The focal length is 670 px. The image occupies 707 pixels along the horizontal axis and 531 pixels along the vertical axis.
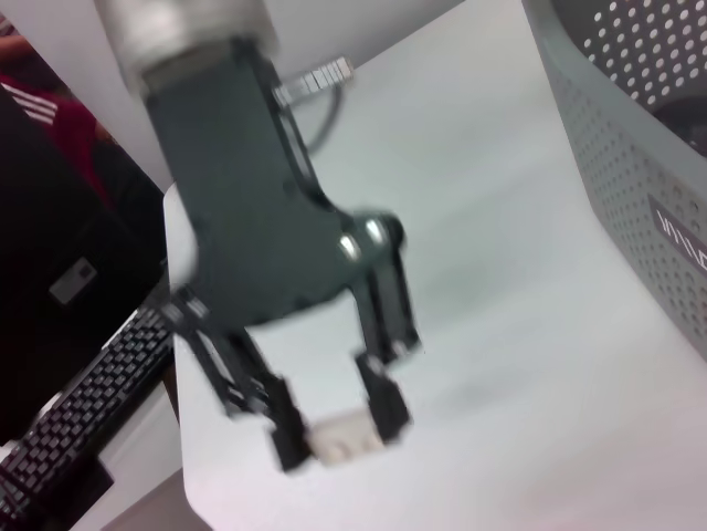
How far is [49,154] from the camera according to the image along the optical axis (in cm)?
67.5

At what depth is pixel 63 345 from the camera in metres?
0.757

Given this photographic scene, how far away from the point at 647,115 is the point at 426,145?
0.322 meters

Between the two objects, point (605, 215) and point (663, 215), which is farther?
point (605, 215)

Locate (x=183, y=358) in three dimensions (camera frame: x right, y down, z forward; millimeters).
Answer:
(-138, 70, 526)

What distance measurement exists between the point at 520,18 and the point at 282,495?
18.24 inches

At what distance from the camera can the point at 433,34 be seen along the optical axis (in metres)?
0.669

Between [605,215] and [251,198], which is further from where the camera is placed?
[605,215]

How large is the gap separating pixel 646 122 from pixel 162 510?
2.150 ft

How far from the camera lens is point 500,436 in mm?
362

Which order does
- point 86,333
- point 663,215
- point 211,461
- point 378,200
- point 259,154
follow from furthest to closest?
point 86,333, point 378,200, point 211,461, point 663,215, point 259,154

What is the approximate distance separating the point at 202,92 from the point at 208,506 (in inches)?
11.61

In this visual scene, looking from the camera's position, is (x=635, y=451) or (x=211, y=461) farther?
(x=211, y=461)

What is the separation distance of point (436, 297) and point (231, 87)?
0.260 metres

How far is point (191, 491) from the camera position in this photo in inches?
17.24

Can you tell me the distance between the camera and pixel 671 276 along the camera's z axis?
305 millimetres

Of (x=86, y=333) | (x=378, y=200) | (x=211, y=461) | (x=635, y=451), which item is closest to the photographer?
(x=635, y=451)

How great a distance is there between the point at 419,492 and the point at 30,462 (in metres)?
0.644

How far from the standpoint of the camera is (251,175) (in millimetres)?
222

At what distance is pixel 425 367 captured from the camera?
413 millimetres

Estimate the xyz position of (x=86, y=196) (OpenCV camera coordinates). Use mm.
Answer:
(-291, -77, 717)

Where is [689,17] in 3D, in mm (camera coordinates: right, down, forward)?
(191, -146, 391)

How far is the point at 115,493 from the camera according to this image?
764 mm
